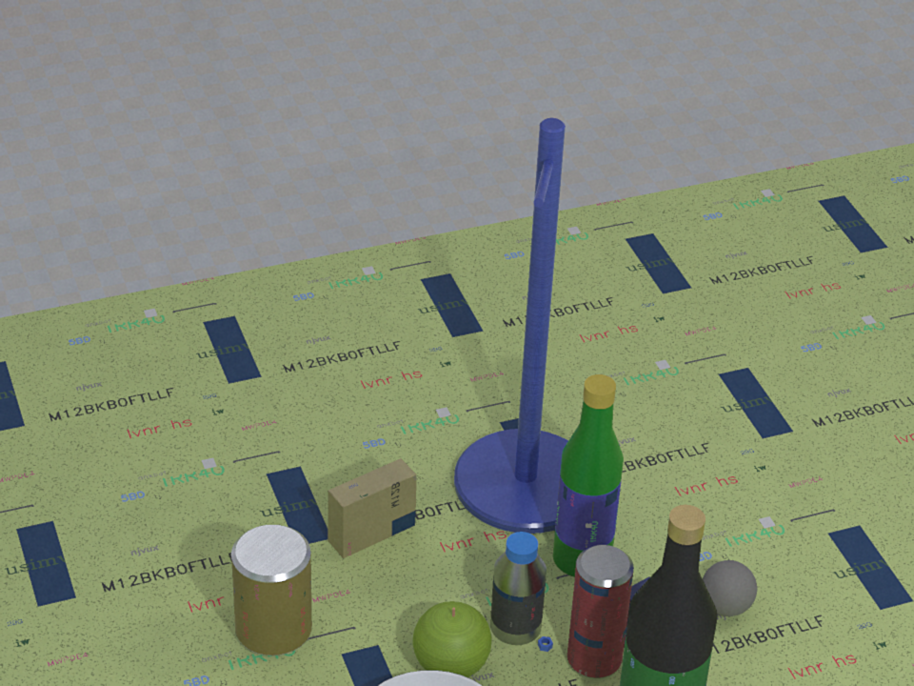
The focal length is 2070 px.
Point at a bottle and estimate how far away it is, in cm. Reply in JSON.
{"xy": [588, 478], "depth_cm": 197.8}
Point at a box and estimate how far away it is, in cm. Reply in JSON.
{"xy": [371, 508], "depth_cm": 205.6}
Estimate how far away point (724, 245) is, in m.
2.497
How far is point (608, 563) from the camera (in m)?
1.898
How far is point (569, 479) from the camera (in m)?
1.992
